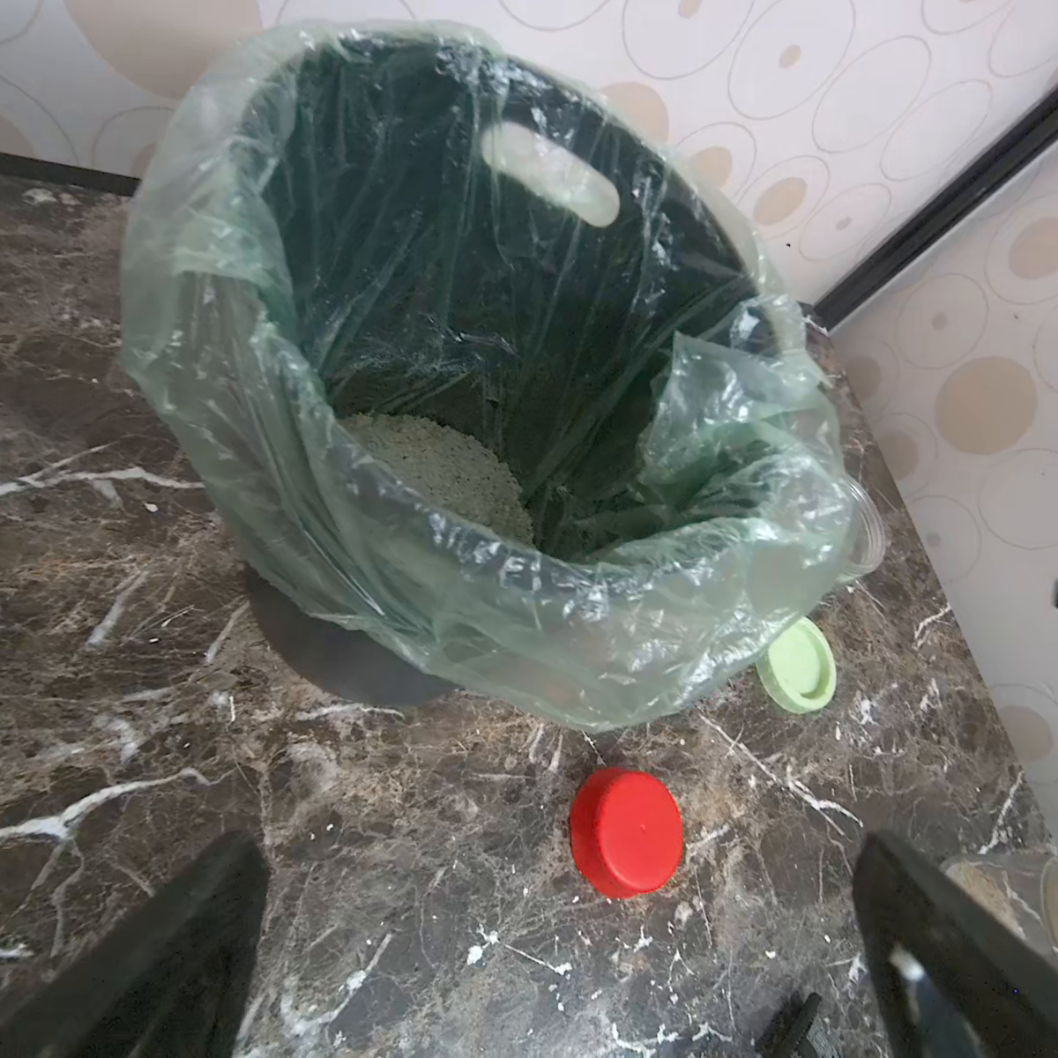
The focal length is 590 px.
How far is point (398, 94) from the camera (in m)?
0.21
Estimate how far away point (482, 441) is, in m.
0.41
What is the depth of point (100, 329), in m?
0.36
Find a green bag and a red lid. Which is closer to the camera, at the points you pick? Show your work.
Green bag: at (379, 251), depth ≈ 27.1 cm
Red lid: at (626, 817), depth ≈ 36.8 cm
Compare the depths: 27.1 < 36.8
Closer: green bag
